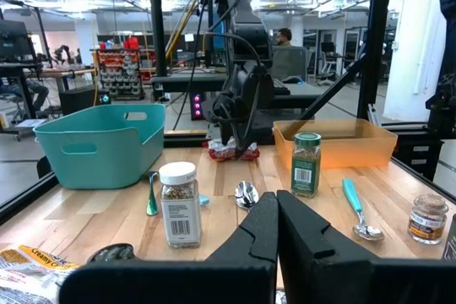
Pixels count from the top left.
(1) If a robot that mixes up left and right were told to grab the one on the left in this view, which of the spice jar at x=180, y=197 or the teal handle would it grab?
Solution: the teal handle
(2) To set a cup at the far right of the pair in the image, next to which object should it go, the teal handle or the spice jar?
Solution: the teal handle
